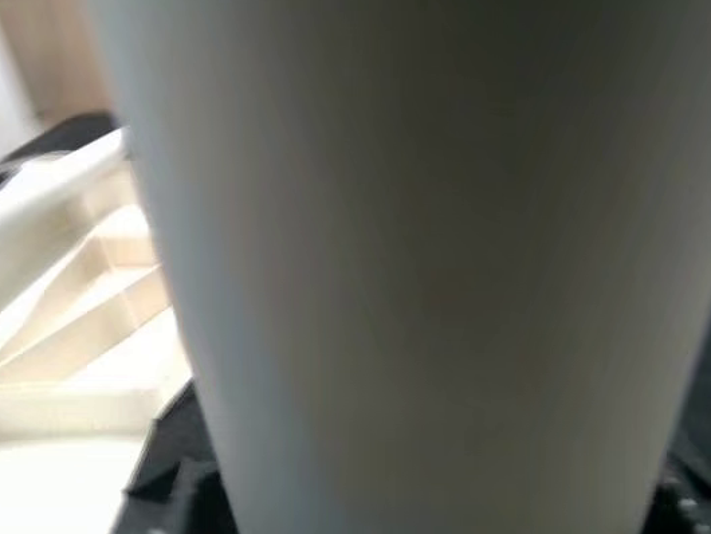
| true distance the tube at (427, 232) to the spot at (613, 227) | 0.6 inches |
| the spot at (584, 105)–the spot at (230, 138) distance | 1.1 inches |
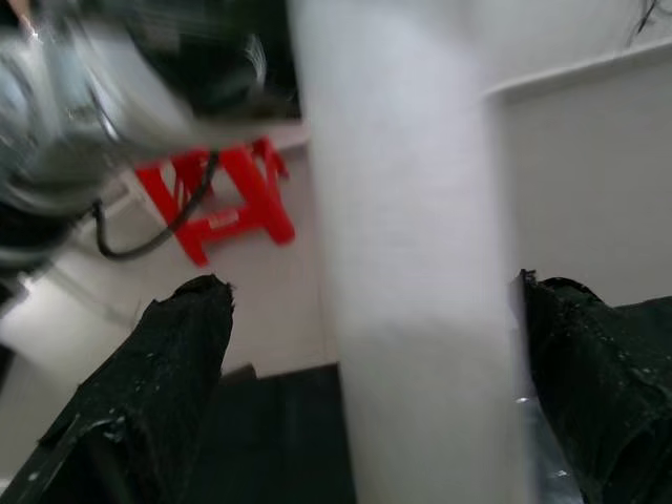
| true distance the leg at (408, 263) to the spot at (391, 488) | 1.7 inches |
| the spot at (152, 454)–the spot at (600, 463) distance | 2.7 inches |
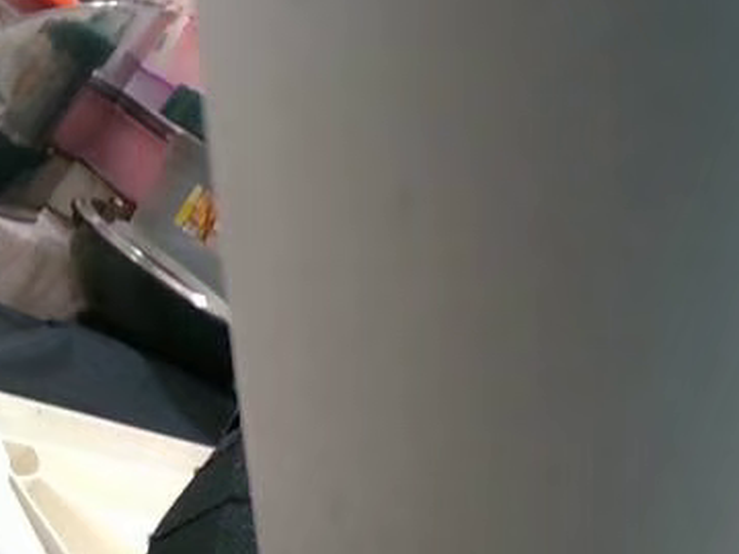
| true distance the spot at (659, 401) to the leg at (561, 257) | 0.4 inches |
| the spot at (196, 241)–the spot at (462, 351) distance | 35.6 inches |
